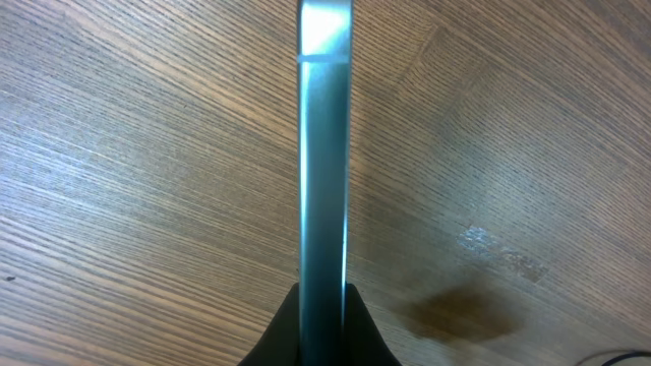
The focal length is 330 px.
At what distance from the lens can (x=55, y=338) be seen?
24.2 cm

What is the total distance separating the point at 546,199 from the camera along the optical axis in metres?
0.233

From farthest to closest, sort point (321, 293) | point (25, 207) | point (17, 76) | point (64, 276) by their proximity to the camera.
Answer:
point (64, 276) > point (25, 207) > point (17, 76) > point (321, 293)

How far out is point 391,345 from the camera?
0.908 ft

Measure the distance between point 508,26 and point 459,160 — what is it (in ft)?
0.264

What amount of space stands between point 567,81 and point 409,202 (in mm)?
121

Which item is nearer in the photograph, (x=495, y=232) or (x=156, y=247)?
(x=156, y=247)

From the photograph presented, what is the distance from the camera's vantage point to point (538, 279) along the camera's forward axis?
0.263 m

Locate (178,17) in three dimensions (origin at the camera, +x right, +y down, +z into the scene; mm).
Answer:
(-75, -85, 166)

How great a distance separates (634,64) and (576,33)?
4.7 centimetres

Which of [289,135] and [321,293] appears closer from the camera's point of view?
[321,293]

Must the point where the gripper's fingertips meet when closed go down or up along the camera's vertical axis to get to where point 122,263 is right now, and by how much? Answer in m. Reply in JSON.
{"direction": "down", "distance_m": 0.020}

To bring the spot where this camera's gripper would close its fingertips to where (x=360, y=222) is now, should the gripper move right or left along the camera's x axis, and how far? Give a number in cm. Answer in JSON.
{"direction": "right", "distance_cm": 2.4}

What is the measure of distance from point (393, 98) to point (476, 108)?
0.176ft

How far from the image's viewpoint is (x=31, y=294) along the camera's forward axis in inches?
8.81

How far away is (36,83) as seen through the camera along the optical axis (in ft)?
0.563

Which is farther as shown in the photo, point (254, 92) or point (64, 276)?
point (64, 276)

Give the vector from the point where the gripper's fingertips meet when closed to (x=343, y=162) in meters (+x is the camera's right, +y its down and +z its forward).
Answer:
(0.004, -0.038, -0.037)

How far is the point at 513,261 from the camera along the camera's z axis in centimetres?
25.3

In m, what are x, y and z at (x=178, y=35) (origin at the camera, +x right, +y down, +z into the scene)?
(-0.077, -0.077, 0.169)

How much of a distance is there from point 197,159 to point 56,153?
79 millimetres

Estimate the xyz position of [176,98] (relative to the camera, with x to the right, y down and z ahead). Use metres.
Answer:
(-0.083, -0.048, 0.182)

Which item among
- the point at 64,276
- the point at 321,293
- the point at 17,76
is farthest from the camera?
the point at 64,276

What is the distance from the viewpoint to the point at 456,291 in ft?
0.850

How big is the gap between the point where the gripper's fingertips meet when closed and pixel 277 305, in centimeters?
16.7

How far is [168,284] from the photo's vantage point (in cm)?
23.1

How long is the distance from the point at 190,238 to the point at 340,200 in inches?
7.31
